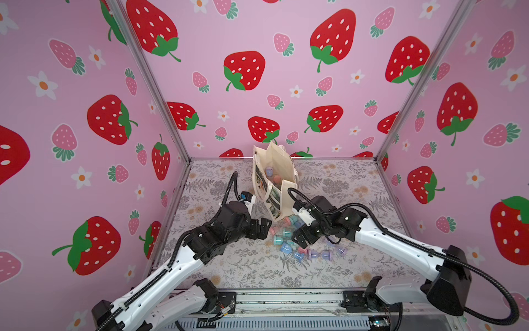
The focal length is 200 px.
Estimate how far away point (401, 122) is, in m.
1.040
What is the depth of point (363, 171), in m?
1.178
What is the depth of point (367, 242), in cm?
51.0
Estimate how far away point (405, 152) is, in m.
1.026
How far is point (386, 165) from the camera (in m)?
1.201
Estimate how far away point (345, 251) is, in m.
0.848
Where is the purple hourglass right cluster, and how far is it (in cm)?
(345, 253), 85.8 cm
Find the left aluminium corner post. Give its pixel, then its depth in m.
(140, 56), 0.799 m
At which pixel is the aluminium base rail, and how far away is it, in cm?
(348, 309), 73.5 cm
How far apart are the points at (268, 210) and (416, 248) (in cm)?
65.5
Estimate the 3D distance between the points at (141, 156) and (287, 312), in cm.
85.1
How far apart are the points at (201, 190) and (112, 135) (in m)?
0.482
